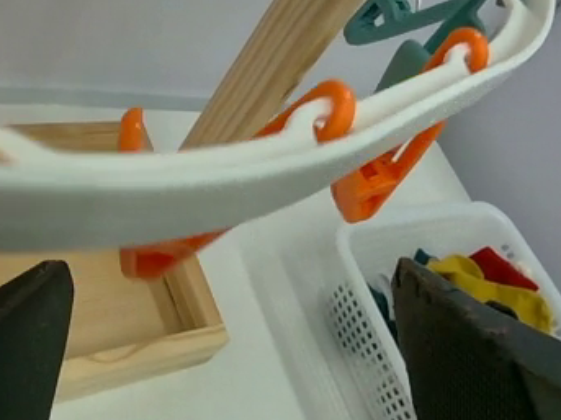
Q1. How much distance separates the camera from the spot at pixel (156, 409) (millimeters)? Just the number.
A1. 524

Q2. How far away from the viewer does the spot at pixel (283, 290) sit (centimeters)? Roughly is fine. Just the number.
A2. 67

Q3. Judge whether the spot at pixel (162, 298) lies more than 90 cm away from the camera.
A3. no

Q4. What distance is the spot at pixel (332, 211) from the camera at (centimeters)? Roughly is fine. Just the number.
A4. 78

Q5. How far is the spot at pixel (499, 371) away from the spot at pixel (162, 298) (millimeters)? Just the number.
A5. 500

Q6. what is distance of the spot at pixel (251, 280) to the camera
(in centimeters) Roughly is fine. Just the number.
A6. 65

